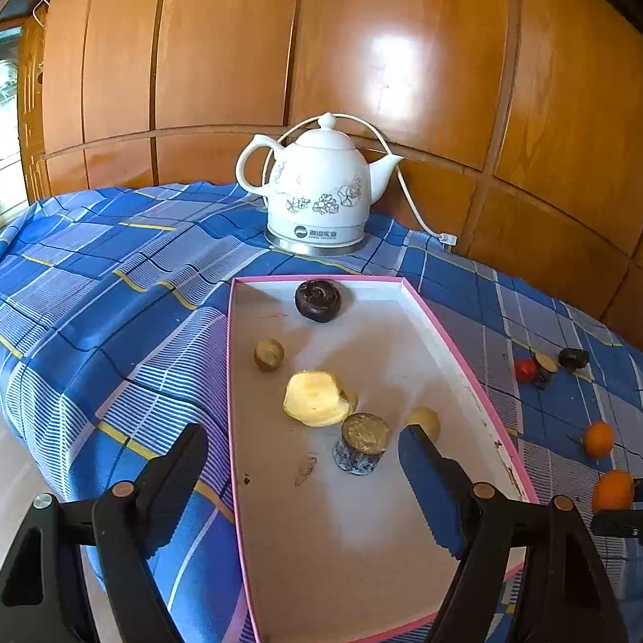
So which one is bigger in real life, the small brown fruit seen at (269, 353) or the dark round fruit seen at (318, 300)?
dark round fruit
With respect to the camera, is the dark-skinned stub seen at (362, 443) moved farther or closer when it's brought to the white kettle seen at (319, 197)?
farther
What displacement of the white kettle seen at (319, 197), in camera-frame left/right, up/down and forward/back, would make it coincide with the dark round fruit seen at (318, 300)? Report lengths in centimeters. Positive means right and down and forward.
(-0.7, 14.4, -6.6)
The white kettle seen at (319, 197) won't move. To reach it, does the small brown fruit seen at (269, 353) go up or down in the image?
up
